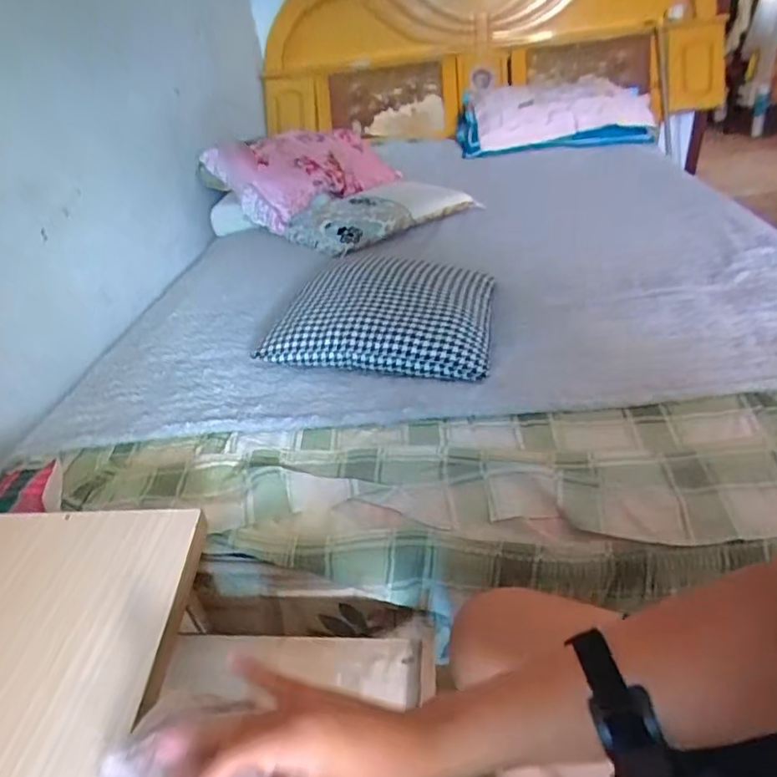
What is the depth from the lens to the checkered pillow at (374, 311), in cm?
101.6
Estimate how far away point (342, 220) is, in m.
1.598
